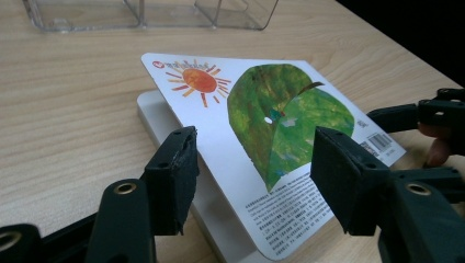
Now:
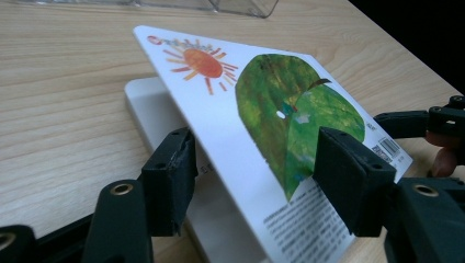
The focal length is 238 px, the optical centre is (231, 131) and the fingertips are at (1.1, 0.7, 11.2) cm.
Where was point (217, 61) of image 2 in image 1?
[212, 78]
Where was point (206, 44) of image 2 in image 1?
[203, 63]
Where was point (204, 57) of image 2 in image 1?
[200, 75]
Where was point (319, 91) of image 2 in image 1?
[309, 95]
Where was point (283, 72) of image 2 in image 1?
[274, 81]
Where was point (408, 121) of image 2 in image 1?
[399, 114]
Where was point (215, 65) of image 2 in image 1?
[210, 81]
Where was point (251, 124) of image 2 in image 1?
[240, 130]
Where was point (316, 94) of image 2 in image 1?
[306, 98]
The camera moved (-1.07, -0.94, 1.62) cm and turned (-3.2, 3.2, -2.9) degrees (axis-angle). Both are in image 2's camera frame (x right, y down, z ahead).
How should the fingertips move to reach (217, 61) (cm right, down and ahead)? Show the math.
Match in image 1: (212, 78)
Lens distortion: small
With the camera's turn undone = (212, 78) rotated by (3.2, -3.2, 2.9) degrees = (201, 62)
Disparity in x = 201 − 217 = -16 px
Pixels from centre = 201 − 231 = -30 px
Depth = (focal length × move right − pixels from centre × move ahead) / disparity = (238 × (-1.07) − (-30) × 1.62) / (-16) = (-254.66 − (-48.6)) / (-16) = -206.06 / (-16) = 12.9 cm
Right of the camera = (x − centre x) × depth / focal length = (217 − 231) × 12.9 / 238 = -0.8 cm
Down from the camera = (y − centre y) × depth / focal length = (61 − 131) × 12.9 / 238 = -3.8 cm
Offset = (right, down, depth) − fingertips = (-0.8, -3.8, 12.9) − (1.1, 0.7, 11.2) = (-1.9, -4.5, 1.7) cm
If I closed now, would that point be between the fingertips? no
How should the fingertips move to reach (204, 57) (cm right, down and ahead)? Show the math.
Match in image 1: (200, 75)
Lens distortion: small
With the camera's turn undone = (200, 75) rotated by (3.2, -3.2, 2.9) degrees = (189, 58)
Disparity in x = 189 − 204 = -15 px
Pixels from centre = 189 − 231 = -42 px
Depth = (focal length × move right − pixels from centre × move ahead) / disparity = (238 × (-1.07) − (-42) × 1.62) / (-15) = (-254.66 − (-68.04)) / (-15) = -186.62 / (-15) = 12.4 cm
Right of the camera = (x − centre x) × depth / focal length = (204 − 231) × 12.4 / 238 = -1.4 cm
Down from the camera = (y − centre y) × depth / focal length = (57 − 131) × 12.4 / 238 = -3.9 cm
Offset = (right, down, depth) − fingertips = (-1.4, -3.9, 12.4) − (1.1, 0.7, 11.2) = (-2.5, -4.6, 1.2) cm
If I closed now, would that point be between the fingertips? no
